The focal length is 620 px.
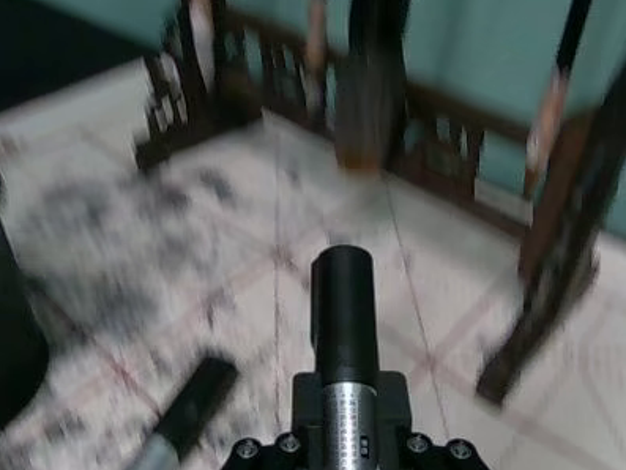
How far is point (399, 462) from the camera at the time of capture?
149 millimetres

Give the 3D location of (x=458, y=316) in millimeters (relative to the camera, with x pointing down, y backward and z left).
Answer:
(51, -392, -91)

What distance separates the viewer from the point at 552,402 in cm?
34.2

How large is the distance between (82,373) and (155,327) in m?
0.05

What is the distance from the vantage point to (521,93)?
1.488ft

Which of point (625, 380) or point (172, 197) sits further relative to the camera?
point (172, 197)

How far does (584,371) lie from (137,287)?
27.2 centimetres

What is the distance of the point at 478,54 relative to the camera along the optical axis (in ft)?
1.50

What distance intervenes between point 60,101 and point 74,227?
6.33 inches

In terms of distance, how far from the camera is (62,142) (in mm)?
498

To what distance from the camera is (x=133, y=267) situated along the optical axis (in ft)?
1.34

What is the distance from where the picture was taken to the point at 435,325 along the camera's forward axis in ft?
1.27

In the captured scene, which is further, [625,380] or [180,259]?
[180,259]

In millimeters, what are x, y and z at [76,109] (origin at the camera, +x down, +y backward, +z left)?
(-108, -530, 204)

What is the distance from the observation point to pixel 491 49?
449 mm

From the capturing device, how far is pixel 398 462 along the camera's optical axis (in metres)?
0.15

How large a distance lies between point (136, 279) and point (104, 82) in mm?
242

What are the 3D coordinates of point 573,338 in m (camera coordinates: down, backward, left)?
(0.061, -0.366, -0.153)

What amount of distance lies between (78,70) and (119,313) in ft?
1.05

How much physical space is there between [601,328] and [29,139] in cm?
44.2
